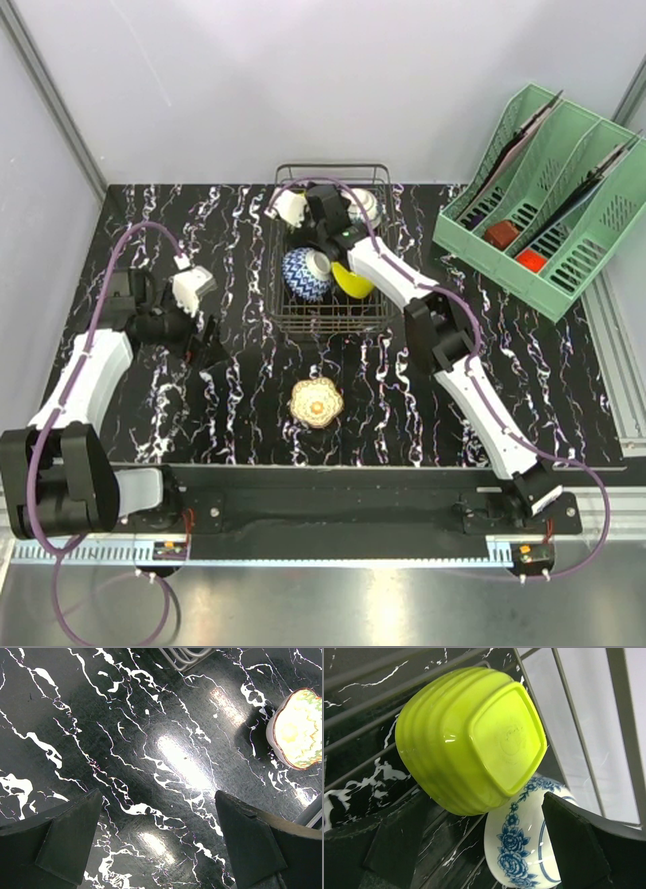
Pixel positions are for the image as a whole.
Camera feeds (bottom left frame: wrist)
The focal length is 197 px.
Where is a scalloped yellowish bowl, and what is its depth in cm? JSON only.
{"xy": [297, 728], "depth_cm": 27.1}
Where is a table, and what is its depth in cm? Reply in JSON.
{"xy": [100, 723], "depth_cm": 23.4}
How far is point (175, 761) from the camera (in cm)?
25.2
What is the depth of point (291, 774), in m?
0.28
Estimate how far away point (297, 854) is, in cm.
6.4
